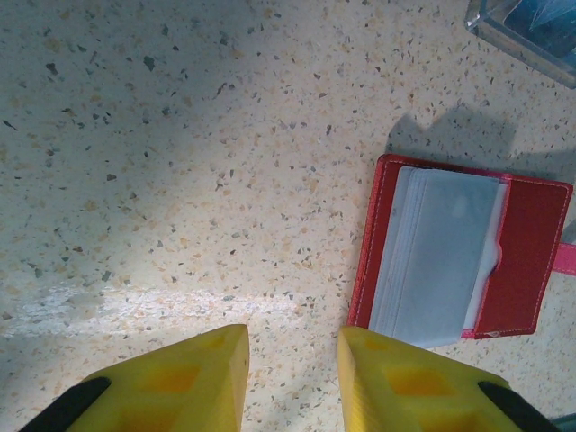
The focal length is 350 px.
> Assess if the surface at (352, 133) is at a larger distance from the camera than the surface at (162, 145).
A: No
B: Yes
B
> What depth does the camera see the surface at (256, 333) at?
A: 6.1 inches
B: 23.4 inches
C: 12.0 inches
A
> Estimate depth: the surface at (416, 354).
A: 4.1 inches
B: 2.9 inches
B
